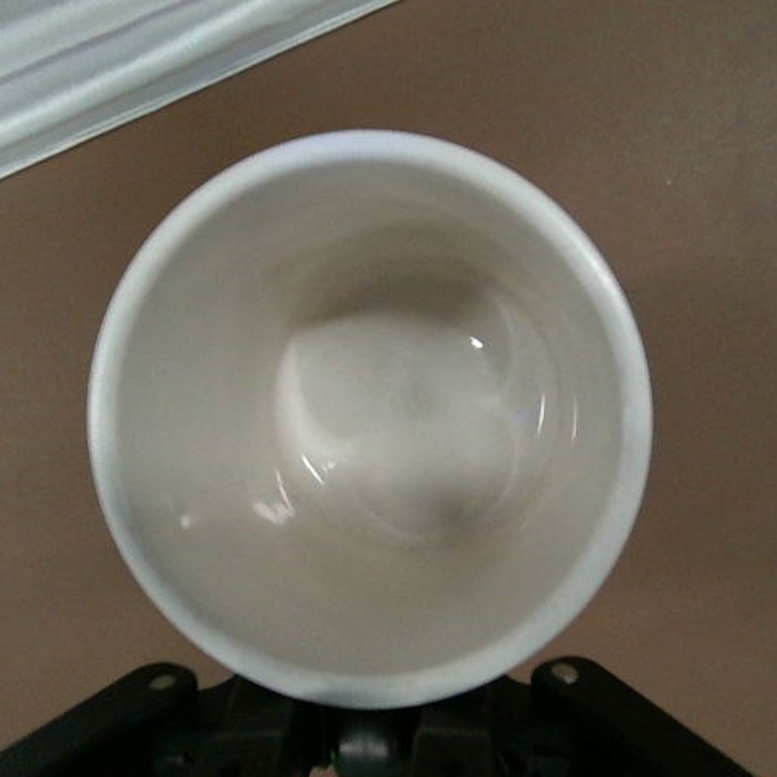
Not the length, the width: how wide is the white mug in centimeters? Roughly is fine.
~10cm

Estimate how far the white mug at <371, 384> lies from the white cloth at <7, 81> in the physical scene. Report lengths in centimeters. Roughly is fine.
~24cm

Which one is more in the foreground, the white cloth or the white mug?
The white mug

